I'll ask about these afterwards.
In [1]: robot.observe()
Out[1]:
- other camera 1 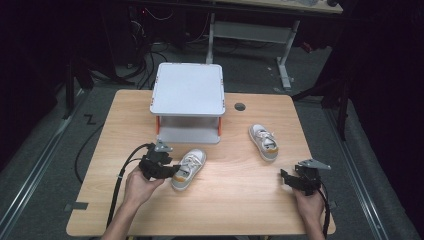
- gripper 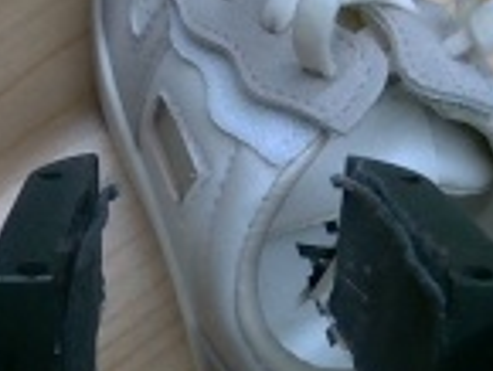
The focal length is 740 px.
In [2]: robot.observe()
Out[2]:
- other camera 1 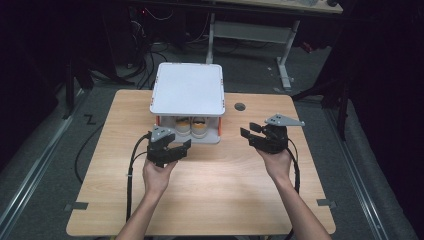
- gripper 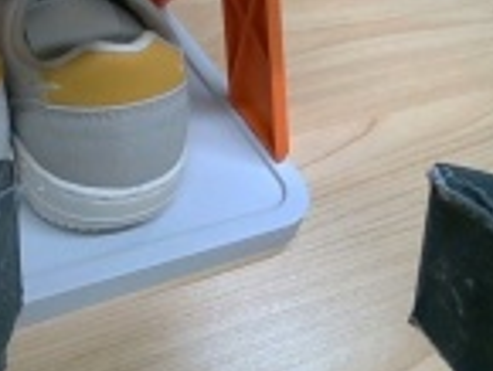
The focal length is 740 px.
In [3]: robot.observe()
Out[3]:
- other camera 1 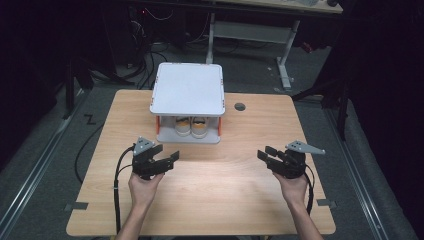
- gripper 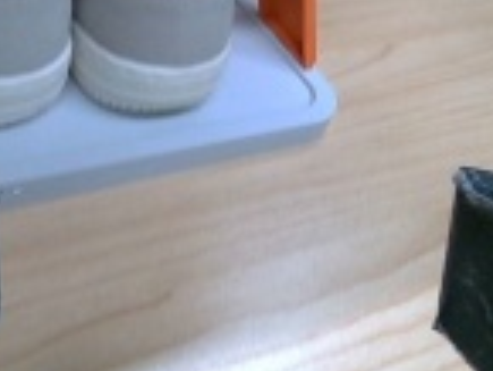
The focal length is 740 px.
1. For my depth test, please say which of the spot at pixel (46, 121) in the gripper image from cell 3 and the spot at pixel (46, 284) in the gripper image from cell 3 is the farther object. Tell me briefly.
I think the spot at pixel (46, 121) in the gripper image from cell 3.
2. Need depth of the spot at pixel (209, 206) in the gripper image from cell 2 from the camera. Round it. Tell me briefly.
That's 28 centimeters.
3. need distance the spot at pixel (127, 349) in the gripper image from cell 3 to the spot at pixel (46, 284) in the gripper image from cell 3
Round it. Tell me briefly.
Just about 3 centimeters.
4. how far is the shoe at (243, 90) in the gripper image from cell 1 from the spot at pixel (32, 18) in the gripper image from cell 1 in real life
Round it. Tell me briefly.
It comes to 9 centimeters.
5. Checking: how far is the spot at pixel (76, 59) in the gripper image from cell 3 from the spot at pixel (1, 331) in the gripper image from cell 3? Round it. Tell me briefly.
Straight line: 10 centimeters.
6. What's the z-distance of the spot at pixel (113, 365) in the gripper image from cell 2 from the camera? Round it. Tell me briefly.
Roughly 23 centimeters.
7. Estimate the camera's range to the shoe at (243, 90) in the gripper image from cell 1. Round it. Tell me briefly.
Somewhere near 12 centimeters.
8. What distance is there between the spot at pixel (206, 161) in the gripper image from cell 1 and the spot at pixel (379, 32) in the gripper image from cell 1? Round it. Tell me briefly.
Somewhere around 4 centimeters.
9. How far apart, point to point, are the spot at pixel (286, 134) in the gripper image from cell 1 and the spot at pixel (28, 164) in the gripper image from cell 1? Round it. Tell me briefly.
It comes to 9 centimeters.
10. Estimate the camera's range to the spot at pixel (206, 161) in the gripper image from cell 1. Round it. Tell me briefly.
Roughly 12 centimeters.
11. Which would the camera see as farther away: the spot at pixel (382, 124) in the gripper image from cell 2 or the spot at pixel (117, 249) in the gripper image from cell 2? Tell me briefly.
Farther: the spot at pixel (382, 124) in the gripper image from cell 2
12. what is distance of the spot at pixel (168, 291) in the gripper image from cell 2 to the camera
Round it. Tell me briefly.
Roughly 26 centimeters from the viewpoint.
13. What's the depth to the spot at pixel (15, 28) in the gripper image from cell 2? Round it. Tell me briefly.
Maybe 22 centimeters.
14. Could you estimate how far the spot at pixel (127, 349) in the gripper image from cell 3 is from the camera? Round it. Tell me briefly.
22 centimeters from the camera.
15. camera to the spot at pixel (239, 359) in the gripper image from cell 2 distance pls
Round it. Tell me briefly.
It's 25 centimeters away.
